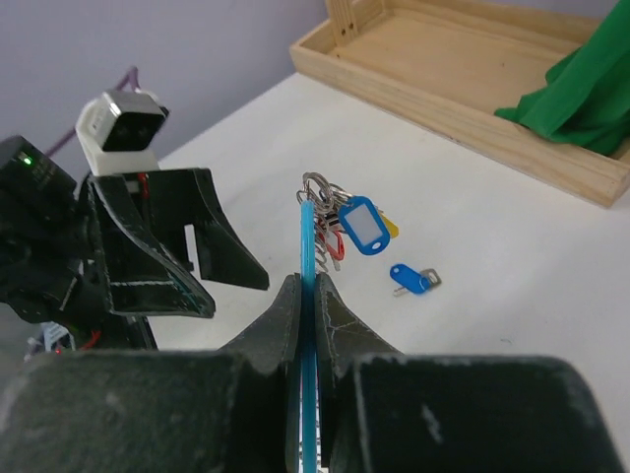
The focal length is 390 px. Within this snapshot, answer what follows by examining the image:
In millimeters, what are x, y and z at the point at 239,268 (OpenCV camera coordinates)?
(-63, 26, 320)

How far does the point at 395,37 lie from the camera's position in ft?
2.309

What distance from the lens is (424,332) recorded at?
38.4 cm

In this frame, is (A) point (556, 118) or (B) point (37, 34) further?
(B) point (37, 34)

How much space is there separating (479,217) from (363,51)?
0.429 m

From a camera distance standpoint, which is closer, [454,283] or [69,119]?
[454,283]

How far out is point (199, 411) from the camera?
0.031m

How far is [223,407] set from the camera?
0.103 feet

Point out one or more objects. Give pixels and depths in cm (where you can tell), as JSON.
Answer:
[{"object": "blue tag", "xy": [364, 225]}, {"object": "blue-headed key", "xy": [409, 279], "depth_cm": 41.8}]

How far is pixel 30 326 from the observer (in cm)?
55.1

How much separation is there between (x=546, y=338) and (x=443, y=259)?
4.87 inches

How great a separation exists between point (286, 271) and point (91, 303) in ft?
0.813

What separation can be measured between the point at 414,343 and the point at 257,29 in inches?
25.02

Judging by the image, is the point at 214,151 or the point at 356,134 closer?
the point at 356,134

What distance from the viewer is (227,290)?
1.597 feet

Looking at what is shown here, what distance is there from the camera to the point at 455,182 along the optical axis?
48.2 cm

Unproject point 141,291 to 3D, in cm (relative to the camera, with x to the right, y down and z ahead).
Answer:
(-12.4, 3.8, 27.4)

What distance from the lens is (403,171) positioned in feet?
1.694
